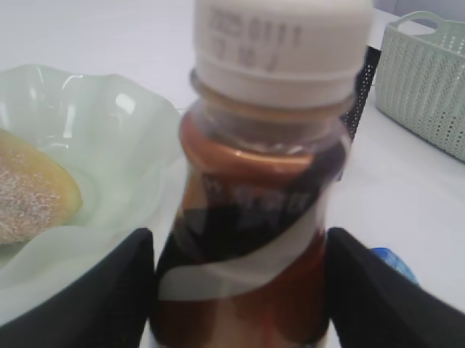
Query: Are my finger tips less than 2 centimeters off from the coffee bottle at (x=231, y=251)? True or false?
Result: False
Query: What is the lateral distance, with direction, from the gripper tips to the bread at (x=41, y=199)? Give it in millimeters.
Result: About 103 millimeters left, I think.
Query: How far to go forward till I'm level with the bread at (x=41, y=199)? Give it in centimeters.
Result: 6.7 centimeters.
